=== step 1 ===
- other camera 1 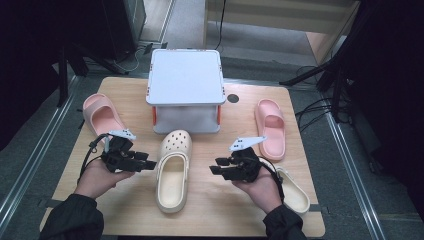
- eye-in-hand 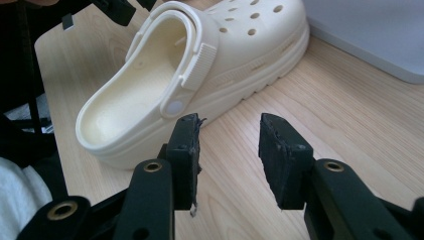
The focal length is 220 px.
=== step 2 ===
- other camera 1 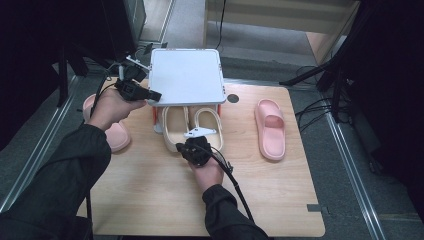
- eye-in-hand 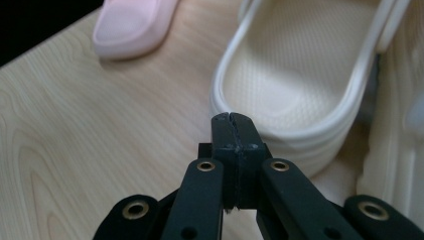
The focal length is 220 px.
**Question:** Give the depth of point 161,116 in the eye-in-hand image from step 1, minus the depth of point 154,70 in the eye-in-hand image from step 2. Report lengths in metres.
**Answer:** -0.047 m

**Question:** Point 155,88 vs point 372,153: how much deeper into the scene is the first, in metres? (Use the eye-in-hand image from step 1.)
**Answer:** around 0.056 m

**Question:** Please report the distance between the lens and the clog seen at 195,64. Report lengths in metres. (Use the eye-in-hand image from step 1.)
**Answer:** around 0.164 m

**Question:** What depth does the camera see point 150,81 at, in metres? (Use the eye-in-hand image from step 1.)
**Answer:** around 0.239 m

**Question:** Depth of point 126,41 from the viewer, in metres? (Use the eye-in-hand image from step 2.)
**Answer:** around 0.233 m

